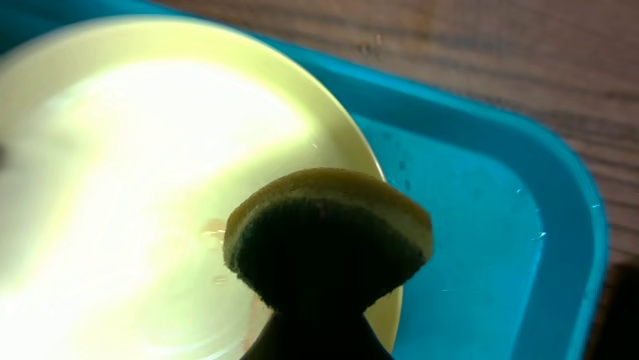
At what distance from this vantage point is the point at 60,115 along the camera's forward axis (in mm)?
135

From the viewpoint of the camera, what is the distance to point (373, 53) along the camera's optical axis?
144 millimetres

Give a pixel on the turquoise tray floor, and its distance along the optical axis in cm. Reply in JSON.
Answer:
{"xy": [479, 220], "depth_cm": 13.8}

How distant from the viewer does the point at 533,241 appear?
13.6cm

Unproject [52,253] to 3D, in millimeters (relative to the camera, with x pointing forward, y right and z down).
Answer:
(137, -113, 32)

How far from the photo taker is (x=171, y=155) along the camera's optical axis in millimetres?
139

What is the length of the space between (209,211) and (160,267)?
32 millimetres

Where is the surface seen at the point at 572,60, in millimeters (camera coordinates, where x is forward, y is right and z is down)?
(141, 112, -52)

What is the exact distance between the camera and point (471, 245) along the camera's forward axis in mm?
137

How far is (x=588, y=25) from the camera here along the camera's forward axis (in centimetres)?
14.1

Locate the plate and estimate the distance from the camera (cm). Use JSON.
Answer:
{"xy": [131, 170], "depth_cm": 13.9}

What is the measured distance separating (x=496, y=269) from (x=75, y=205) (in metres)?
0.182

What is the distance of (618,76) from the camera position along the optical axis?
0.140 m

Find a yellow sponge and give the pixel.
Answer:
(329, 235)

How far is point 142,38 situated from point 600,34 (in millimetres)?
194

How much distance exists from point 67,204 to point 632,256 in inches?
9.53

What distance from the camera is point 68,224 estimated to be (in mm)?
138
